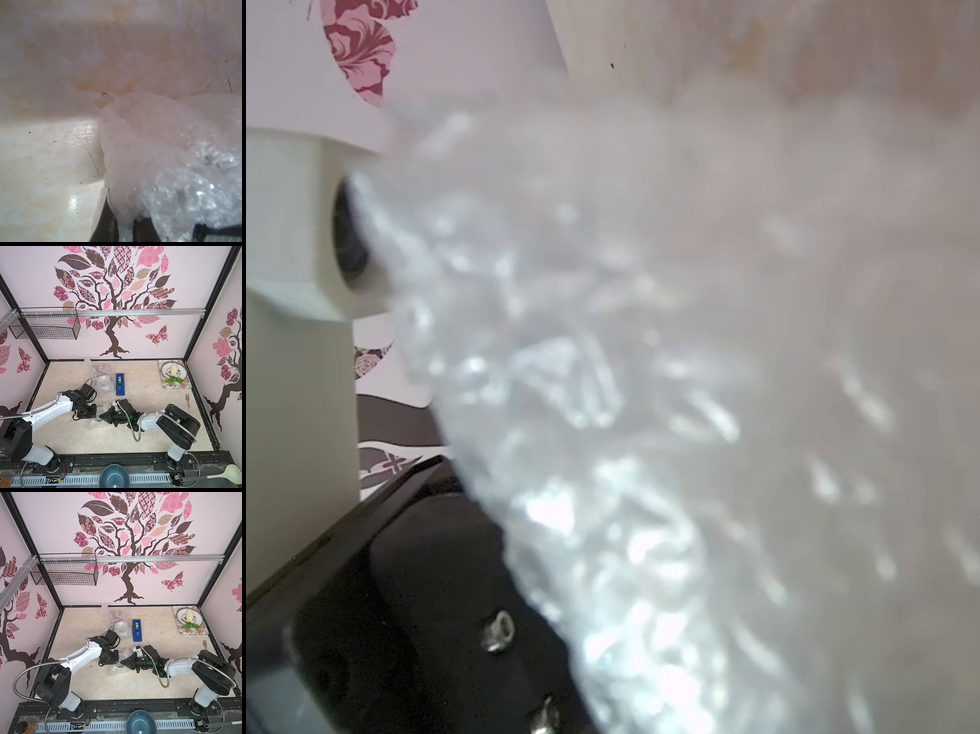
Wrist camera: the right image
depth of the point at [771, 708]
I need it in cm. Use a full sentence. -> The point at [771, 708] sits 6.5 cm from the camera.
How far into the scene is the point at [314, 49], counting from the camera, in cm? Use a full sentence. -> The photo places the point at [314, 49] at a depth of 59.5 cm.
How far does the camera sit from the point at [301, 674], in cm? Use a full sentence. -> Looking through the camera, the point at [301, 674] is about 9.7 cm away.
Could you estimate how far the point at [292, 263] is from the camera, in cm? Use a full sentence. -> In camera coordinates, the point at [292, 263] has a depth of 11.6 cm.
